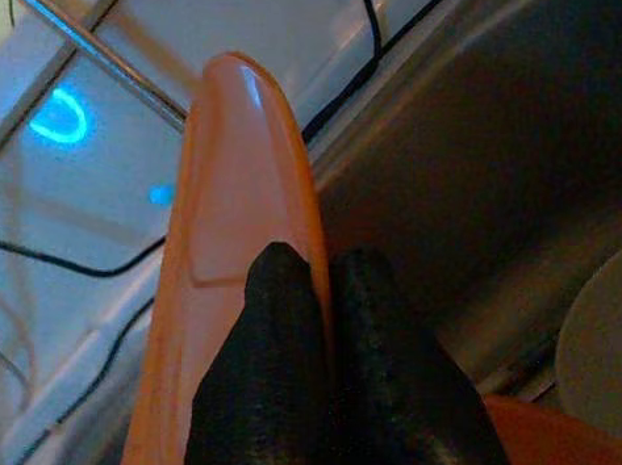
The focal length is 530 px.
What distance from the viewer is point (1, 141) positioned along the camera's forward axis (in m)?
0.412

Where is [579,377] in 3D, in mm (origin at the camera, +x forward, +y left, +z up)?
(309, -153, -83)

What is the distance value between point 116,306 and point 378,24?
1.109 feet

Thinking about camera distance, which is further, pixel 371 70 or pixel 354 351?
pixel 371 70

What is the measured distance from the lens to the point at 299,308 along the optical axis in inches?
2.96

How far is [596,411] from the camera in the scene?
0.292 m

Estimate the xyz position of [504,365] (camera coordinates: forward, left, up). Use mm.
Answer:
(374, -134, -93)

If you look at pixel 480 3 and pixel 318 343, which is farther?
pixel 480 3

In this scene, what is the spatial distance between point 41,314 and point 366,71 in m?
0.359

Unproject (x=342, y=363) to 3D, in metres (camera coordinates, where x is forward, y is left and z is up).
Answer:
(0.074, -0.004, -0.018)

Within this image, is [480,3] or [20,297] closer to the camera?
[480,3]

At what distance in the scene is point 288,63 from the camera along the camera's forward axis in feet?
1.434

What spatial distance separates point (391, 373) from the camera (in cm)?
6.6

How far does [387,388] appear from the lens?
0.065m

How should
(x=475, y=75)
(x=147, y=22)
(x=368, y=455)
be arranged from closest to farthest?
(x=368, y=455), (x=475, y=75), (x=147, y=22)

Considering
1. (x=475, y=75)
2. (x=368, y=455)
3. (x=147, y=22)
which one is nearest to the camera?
(x=368, y=455)

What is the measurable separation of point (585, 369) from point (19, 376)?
46.9 centimetres

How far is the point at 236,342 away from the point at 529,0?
0.312m

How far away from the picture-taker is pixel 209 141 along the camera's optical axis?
19.0cm

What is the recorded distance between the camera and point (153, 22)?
1.323 feet

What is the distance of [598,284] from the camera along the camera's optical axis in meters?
0.337

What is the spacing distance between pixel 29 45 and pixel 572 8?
0.369 meters

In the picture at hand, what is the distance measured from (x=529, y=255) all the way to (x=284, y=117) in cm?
30.6
